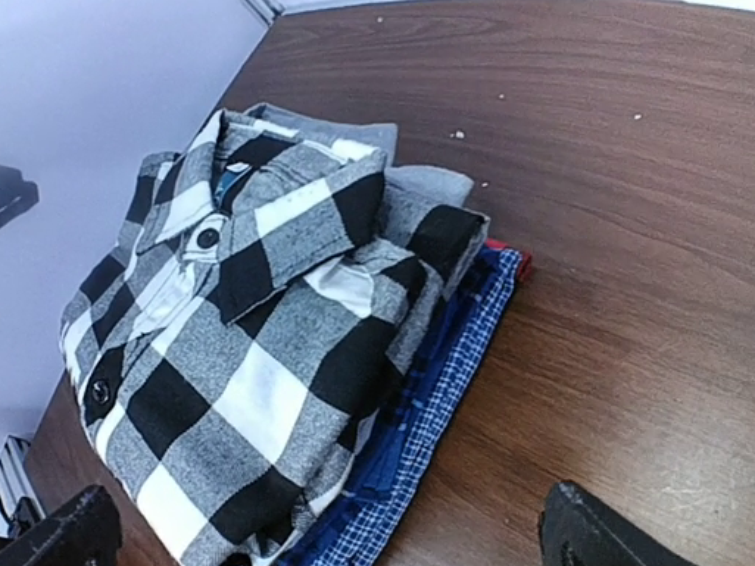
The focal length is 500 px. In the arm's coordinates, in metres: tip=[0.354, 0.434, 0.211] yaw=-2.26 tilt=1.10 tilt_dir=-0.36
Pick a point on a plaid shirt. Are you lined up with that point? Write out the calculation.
Plaid shirt: pixel (249, 318)
Where the gripper would land if lowered straight down: (530, 523)
Error right in the picture ≈ -0.077 m
Error up in the picture ≈ 0.092 m
Picture right, in the arm's axes = (cos(yaw), sin(yaw)) = (cos(-2.26), sin(-2.26)) = (-0.636, -0.772)
Picture up, in the arm's axes = (-sin(yaw), cos(yaw)) = (0.772, -0.636)
Move = error right · picture right + error up · picture up = -0.077 · (-0.636, -0.772) + 0.092 · (0.772, -0.636) = (0.120, 0.001) m
Goal = tip + move = (0.354, 0.434) + (0.120, 0.001) = (0.474, 0.435) m
Length of the move = √(0.120² + 0.001²) = 0.120 m
Lined up (within 0.02 m)? 0.120 ≥ 0.02, so no
